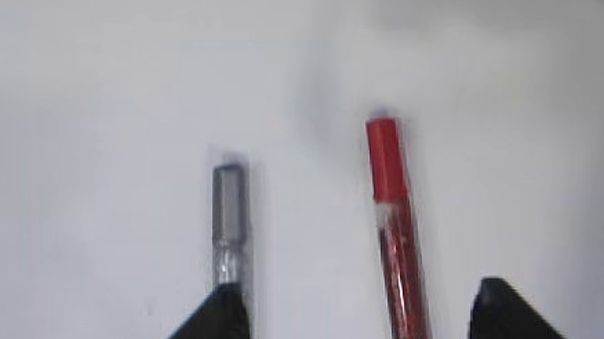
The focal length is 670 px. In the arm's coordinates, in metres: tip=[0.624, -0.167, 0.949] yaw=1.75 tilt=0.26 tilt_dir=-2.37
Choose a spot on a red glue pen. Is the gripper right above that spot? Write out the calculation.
Red glue pen: pixel (396, 265)
Spot straight below the gripper: (400, 146)
Gap right in the picture ≈ 0.000 m
Gap up in the picture ≈ -0.045 m
Picture right, in the arm's axes = (cos(yaw), sin(yaw)) = (cos(1.75), sin(1.75)) = (-0.178, 0.984)
Picture up, in the arm's axes = (-sin(yaw), cos(yaw)) = (-0.984, -0.178)
Move = gap right · picture right + gap up · picture up = 0.000 · (-0.178, 0.984) + (-0.045) · (-0.984, -0.178) = (0.044, 0.008) m
Goal = tip + move = (0.624, -0.167) + (0.044, 0.008) = (0.668, -0.159) m
Length of the move = √(0.044² + 0.008²) = 0.045 m
Lined up (within 0.02 m)? 0.045 ≥ 0.02, so no
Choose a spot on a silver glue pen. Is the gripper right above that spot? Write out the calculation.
Silver glue pen: pixel (228, 223)
Spot straight below the gripper: (400, 146)
Gap right in the picture ≈ -0.067 m
Gap up in the picture ≈ -0.033 m
Picture right, in the arm's axes = (cos(yaw), sin(yaw)) = (cos(1.75), sin(1.75)) = (-0.178, 0.984)
Picture up, in the arm's axes = (-sin(yaw), cos(yaw)) = (-0.984, -0.178)
Move = gap right · picture right + gap up · picture up = -0.067 · (-0.178, 0.984) + (-0.033) · (-0.984, -0.178) = (0.044, -0.060) m
Goal = tip + move = (0.624, -0.167) + (0.044, -0.060) = (0.668, -0.227) m
Length of the move = √(0.044² + (-0.060)²) = 0.074 m
Lined up (within 0.02 m)? 0.074 ≥ 0.02, so no
